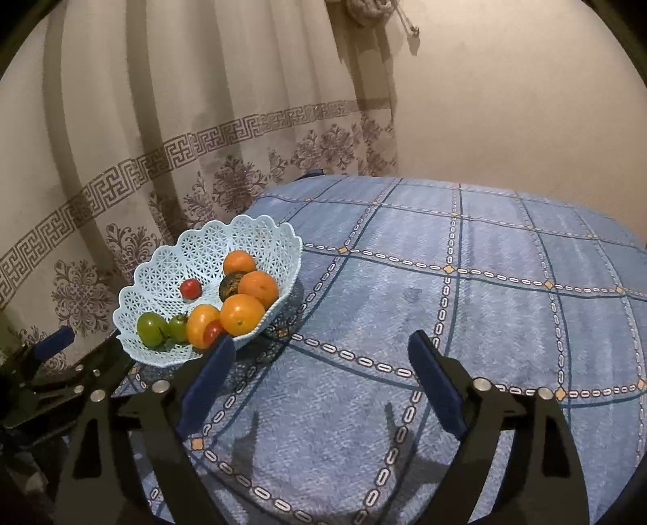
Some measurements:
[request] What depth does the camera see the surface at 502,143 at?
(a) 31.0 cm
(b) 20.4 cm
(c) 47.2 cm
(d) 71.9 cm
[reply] (d) 71.9 cm
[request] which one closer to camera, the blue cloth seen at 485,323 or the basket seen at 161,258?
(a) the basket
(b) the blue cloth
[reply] (b) the blue cloth
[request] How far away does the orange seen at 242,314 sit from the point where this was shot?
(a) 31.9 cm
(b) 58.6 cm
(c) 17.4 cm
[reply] (c) 17.4 cm
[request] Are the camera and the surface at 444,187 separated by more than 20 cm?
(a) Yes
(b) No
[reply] (a) Yes
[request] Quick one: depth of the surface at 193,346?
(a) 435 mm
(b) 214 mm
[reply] (b) 214 mm
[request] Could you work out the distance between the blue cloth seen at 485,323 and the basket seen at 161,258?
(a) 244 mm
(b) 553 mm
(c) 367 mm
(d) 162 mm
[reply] (c) 367 mm
